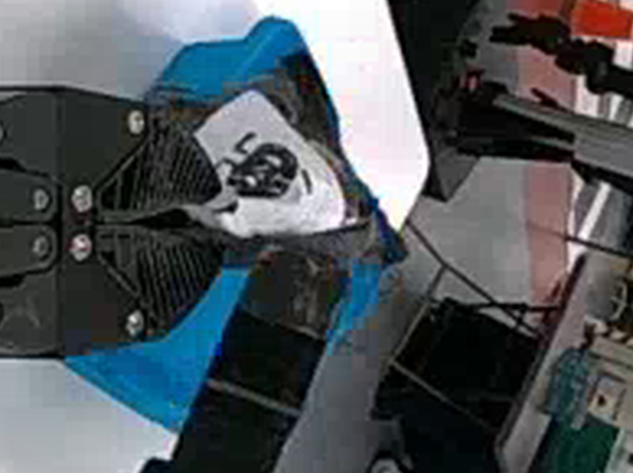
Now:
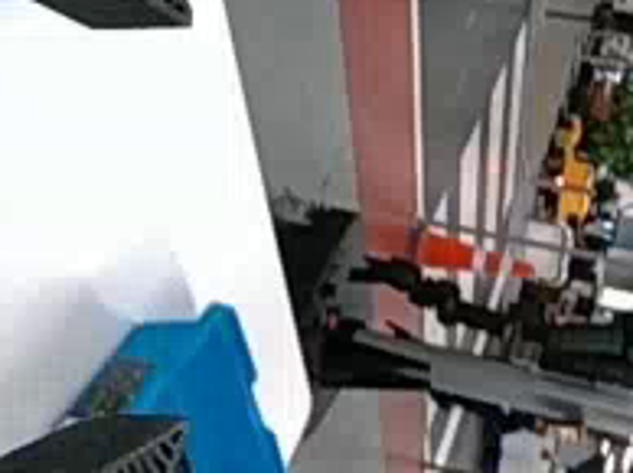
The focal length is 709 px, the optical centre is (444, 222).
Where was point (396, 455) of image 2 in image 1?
[538, 226]
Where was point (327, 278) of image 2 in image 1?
[468, 36]
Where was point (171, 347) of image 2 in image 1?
[218, 66]
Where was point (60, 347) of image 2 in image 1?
[81, 61]
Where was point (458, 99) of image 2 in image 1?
out of view
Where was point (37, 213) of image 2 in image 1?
out of view
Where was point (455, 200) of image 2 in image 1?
out of view
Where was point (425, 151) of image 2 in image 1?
out of view
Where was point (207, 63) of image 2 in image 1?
out of view
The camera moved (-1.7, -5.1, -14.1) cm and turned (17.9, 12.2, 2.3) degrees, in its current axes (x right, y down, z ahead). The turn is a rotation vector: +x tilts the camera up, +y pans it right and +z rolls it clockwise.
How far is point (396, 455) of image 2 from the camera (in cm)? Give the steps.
In image 1: (538, 226)
Lens distortion: small
Corrected for the turn = (538, 226) rotated by (-17.9, -12.2, -2.3) degrees = (391, 455)
Parallax in x = 391 - 396 = -5 px, too small to triangulate
Estimated depth ≈ 519.4 cm
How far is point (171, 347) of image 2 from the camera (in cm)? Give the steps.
In image 1: (218, 66)
Lens distortion: small
Corrected for the turn = (218, 66) rotated by (-17.9, -12.2, -2.3) degrees = (40, 300)
Parallax in x = 40 - 171 = -131 px
Pixels from centre = 40 - 444 = -404 px
Depth = (focal length × move right - pixels from centre × move ahead) / parallax = (709 × (-1.7) - (-404) × (-14.1)) / (-131) = (-1205.3 - 5696.4) / (-131) = -6901.7 / (-131) = 52.7 cm
